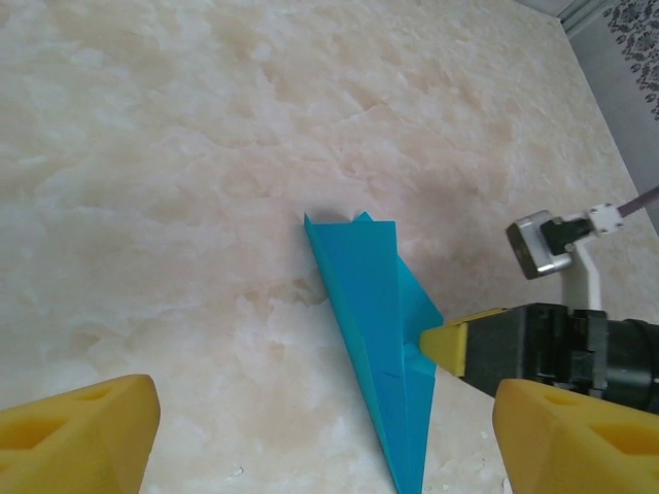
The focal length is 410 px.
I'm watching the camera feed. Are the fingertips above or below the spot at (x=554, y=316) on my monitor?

Below

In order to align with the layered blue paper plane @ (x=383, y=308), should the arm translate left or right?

Right

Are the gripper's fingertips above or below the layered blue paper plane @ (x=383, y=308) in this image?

Below

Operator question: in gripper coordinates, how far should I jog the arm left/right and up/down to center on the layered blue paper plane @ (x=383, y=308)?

Right 0.037 metres; down 0.074 metres

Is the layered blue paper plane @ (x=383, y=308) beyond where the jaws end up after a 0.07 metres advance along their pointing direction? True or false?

True

